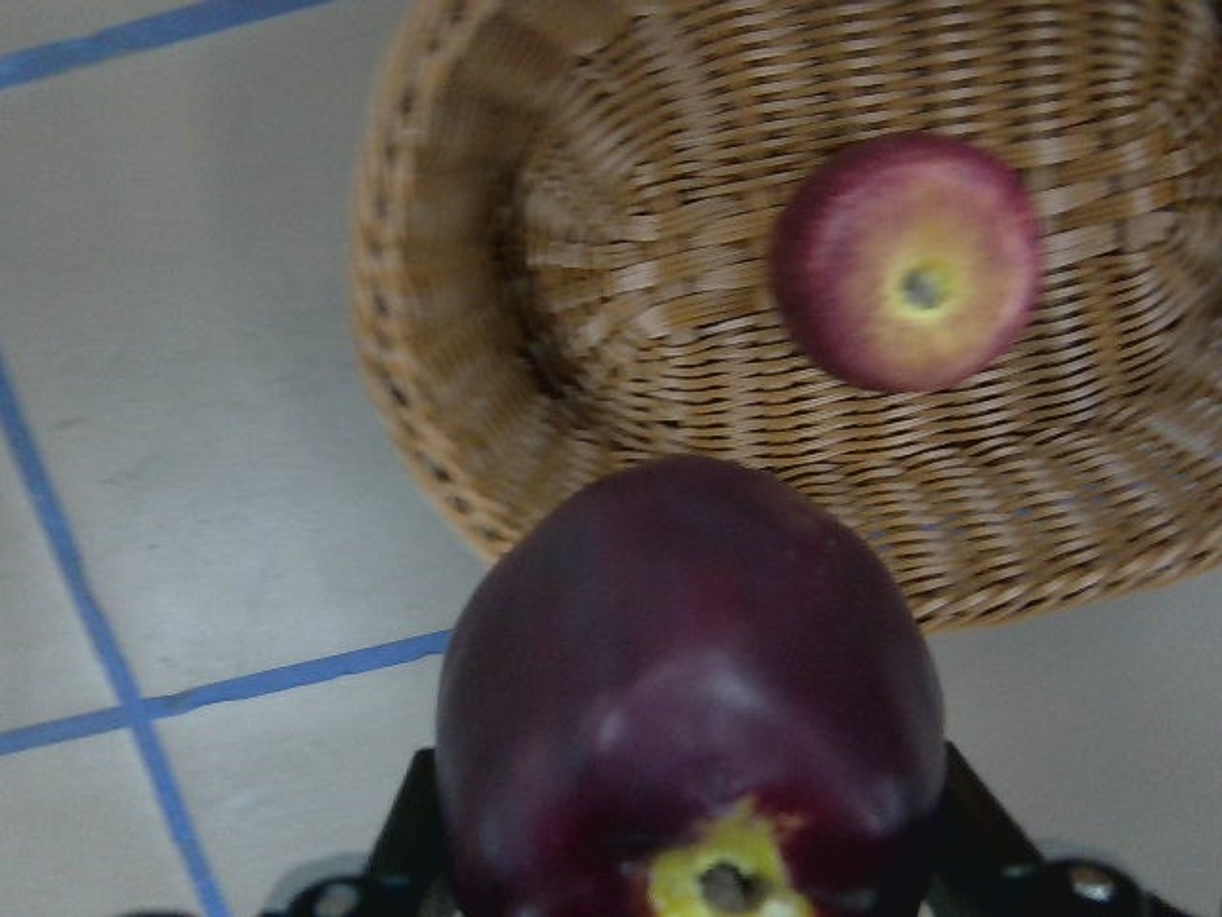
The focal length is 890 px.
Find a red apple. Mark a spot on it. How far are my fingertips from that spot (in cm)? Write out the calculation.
Where the fingertips would meet: at (680, 778), depth ≈ 16.0 cm
Red apple: at (905, 247), depth ≈ 24.0 cm
Forward = object depth - fingertip depth = 24.0 - 16.0 = 8.0 cm
Right of the fingertips ≈ 6.7 cm
Down from the fingertips ≈ -11.5 cm
Total distance = √(forward² + right² + down²) = √(8.0² + 6.7² + (-11.5)²) = 15.5 cm
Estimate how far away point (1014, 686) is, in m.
0.367
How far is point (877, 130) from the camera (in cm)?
29.4
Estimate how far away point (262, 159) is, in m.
0.302
